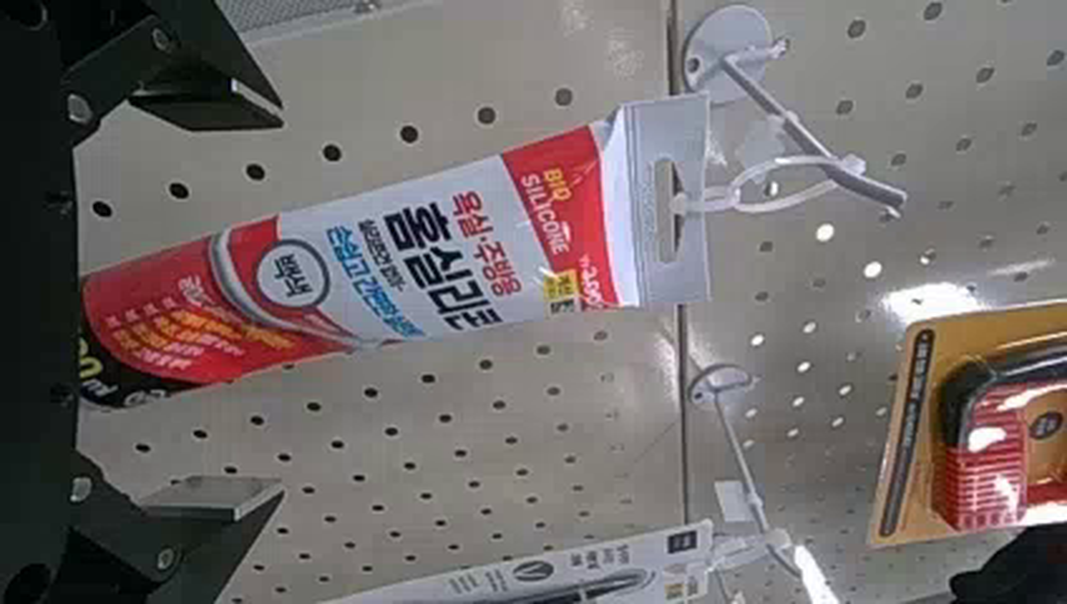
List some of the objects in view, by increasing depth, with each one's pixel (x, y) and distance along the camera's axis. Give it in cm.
1. white metal display hook: [728, 54], 19.9 cm
2. white metal display hook: [718, 381], 30.0 cm

